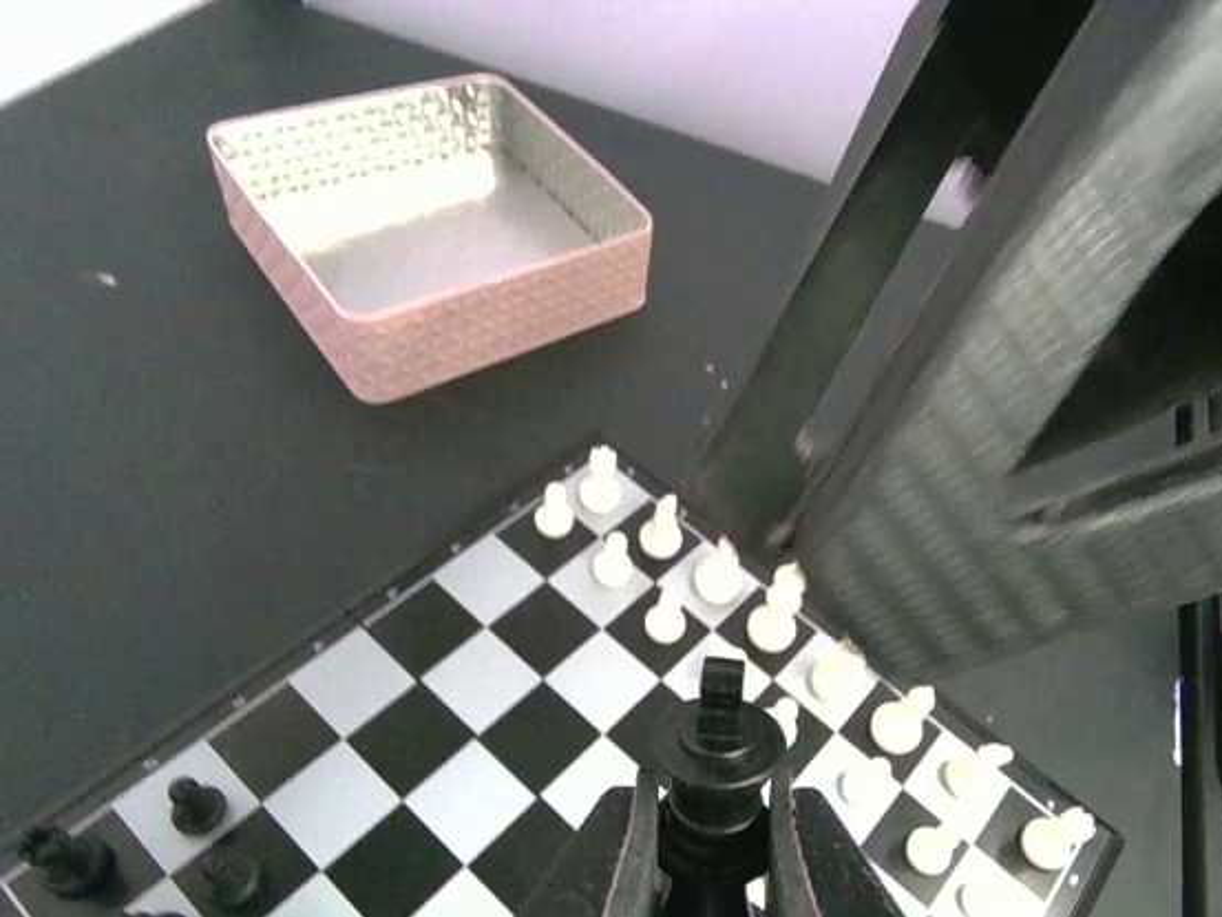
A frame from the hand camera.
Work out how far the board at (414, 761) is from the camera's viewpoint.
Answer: 298 millimetres
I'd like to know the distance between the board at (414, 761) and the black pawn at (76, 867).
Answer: 99 millimetres
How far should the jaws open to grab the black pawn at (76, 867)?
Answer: 17 millimetres
